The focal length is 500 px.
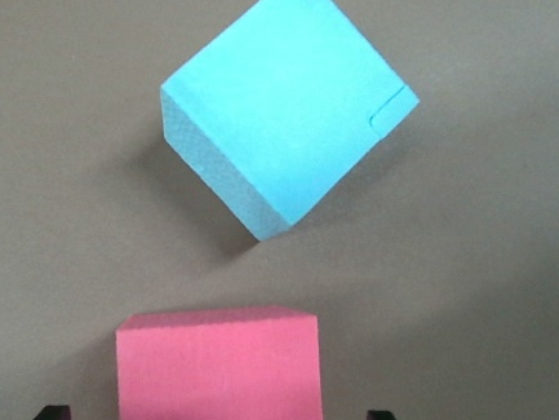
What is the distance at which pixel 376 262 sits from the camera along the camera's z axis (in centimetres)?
21.6

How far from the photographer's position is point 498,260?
0.229 m

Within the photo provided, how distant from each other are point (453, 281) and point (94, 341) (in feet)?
0.505

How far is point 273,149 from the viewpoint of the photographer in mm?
153

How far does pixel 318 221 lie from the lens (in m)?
0.213

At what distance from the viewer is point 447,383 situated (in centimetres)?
21.6

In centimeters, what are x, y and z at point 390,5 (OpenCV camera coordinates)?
(5.0, -9.2, 23.5)

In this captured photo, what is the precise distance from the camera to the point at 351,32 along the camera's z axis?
0.539 feet

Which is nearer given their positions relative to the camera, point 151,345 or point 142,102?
point 151,345

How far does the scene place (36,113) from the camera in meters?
0.195

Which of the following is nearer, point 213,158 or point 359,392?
point 213,158

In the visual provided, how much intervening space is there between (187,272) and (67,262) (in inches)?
1.85

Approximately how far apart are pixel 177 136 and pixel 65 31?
7.1 cm

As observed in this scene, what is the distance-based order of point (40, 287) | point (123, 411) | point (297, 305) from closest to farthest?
point (123, 411) < point (40, 287) < point (297, 305)

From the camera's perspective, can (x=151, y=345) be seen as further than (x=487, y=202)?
No

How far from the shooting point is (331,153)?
157 millimetres

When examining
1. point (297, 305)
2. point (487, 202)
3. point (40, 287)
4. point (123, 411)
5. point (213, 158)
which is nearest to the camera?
point (123, 411)

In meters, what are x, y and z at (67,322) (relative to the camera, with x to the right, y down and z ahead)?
(-0.082, 0.043, 0.187)

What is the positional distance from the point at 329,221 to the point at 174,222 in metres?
0.065

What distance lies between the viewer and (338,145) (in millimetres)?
158

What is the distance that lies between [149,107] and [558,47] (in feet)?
0.639

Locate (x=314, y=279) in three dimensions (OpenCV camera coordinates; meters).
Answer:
(0.014, 0.029, 0.210)

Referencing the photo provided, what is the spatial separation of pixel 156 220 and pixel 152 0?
0.303 feet
